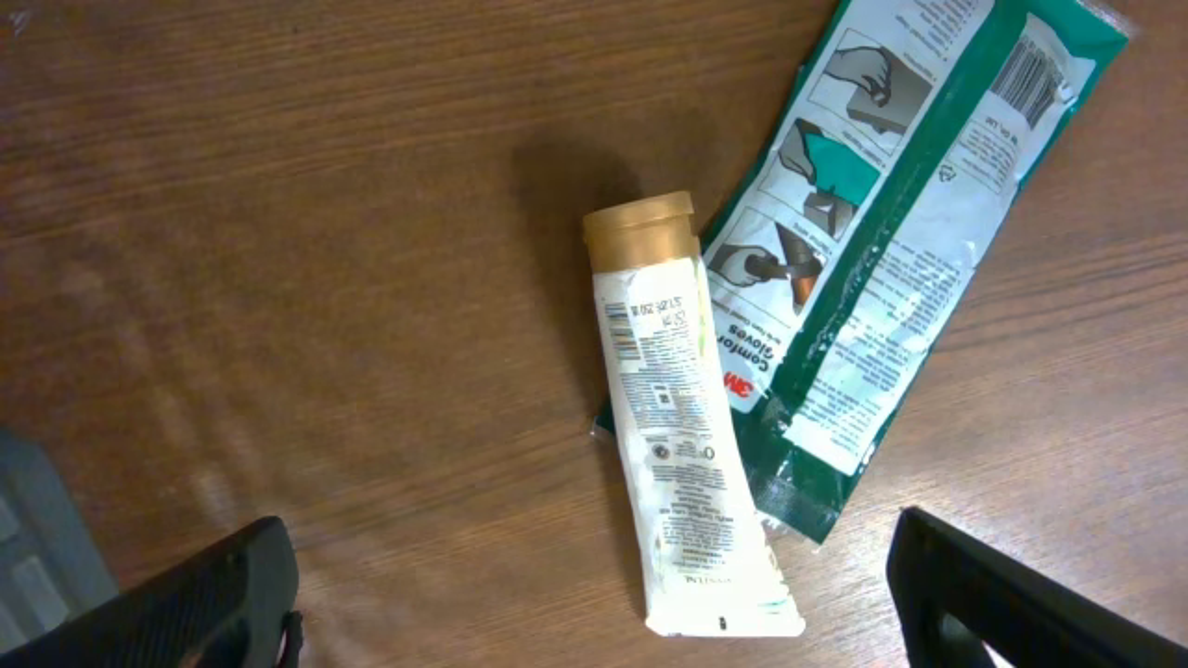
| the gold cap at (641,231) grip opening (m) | 0.025 |
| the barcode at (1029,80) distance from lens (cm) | 29.5 |
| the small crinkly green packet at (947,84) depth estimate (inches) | 11.3 |
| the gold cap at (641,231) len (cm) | 4.2 |
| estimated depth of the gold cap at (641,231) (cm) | 24.0 |
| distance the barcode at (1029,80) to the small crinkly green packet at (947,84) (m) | 0.045 |
